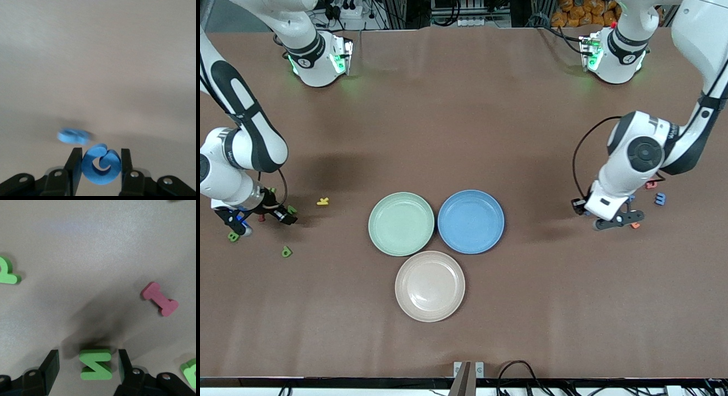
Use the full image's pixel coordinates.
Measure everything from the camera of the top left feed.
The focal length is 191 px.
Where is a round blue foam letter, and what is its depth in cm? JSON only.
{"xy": [100, 165], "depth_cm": 15.3}
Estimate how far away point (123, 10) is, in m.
0.209
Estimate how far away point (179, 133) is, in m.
0.229
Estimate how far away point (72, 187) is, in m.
0.126
